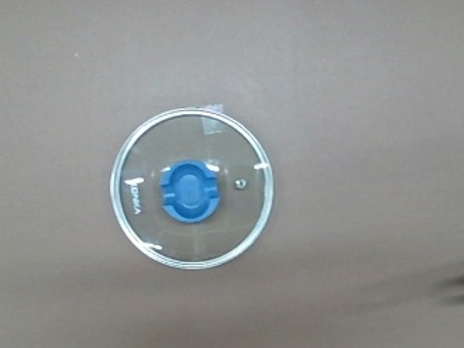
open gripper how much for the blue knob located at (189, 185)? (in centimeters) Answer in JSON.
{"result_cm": 5.4}
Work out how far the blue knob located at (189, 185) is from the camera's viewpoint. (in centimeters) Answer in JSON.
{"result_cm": 53.5}
